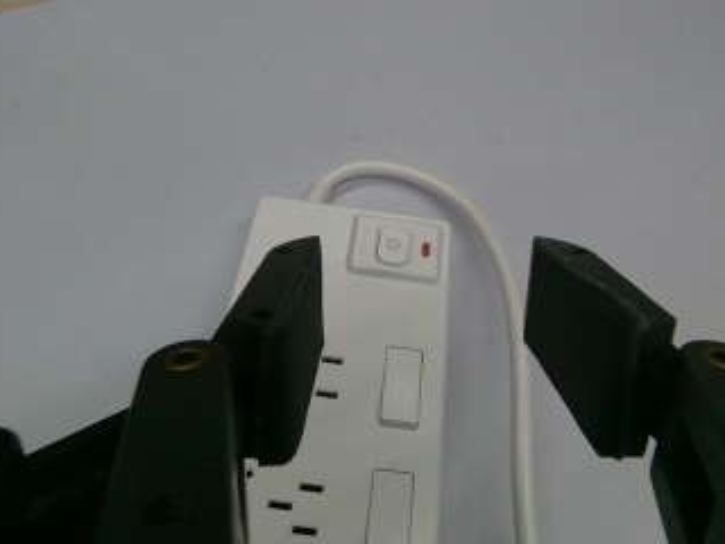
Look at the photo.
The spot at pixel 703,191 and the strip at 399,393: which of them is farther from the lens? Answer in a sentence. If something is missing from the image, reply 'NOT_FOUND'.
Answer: As for the spot at pixel 703,191 and the strip at 399,393, the farther away is the spot at pixel 703,191.
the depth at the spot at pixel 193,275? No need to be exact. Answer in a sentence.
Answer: From the lens, the spot at pixel 193,275 is about 226 mm away.
